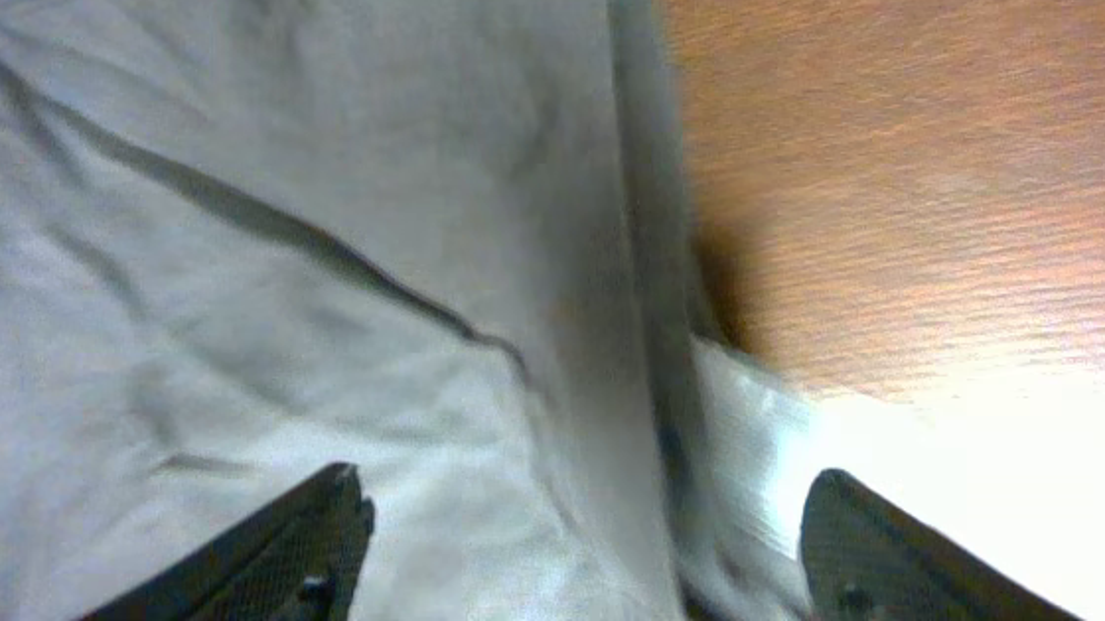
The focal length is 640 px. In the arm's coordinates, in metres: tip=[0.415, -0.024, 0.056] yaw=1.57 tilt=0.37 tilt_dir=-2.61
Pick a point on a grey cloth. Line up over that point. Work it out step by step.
Grey cloth: pixel (322, 200)
Spot straight below the gripper: (636, 372)
Error right in the image ≈ -0.086 m
Error up in the image ≈ 0.043 m
Image right, in the arm's axes = (cos(yaw), sin(yaw)) = (cos(1.57), sin(1.57)) = (0.001, 1.000)
Image up, in the arm's axes = (-sin(yaw), cos(yaw)) = (-1.000, 0.001)
Move = error right × image right + error up × image up = -0.086 × (0.001, 1.000) + 0.043 × (-1.000, 0.001) = (-0.043, -0.086) m
Target = tip + move = (0.415, -0.024) + (-0.043, -0.086) = (0.372, -0.110) m
Length of the move = √((-0.043)² + (-0.086)²) = 0.096 m
Lined up before the move (within 0.02 m)? 0.096 ≥ 0.02, so no
